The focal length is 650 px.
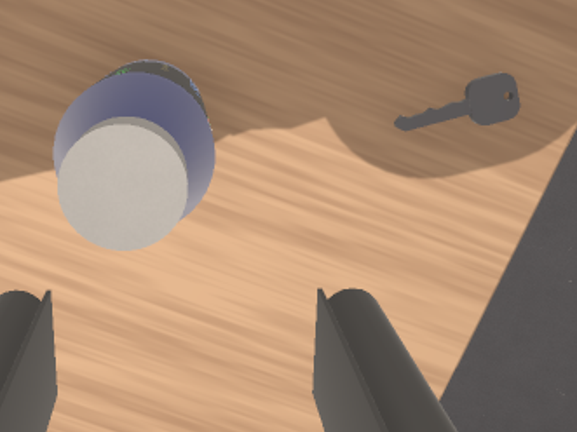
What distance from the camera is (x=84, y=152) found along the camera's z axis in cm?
14.1

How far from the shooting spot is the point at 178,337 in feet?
0.952

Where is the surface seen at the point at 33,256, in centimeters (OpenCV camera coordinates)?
(-11.0, 1.8, 26.9)

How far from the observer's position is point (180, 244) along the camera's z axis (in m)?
0.278

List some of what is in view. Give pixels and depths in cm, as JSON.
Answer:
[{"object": "bottle", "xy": [133, 155], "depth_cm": 14.3}, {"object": "key", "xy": [475, 105], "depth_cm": 27.7}]

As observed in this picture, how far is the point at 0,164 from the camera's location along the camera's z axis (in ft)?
0.838

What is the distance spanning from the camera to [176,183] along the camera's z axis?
14.6cm

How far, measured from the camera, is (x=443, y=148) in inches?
11.19

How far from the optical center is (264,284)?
28.9 cm

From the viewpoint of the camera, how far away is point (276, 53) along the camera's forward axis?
0.857ft
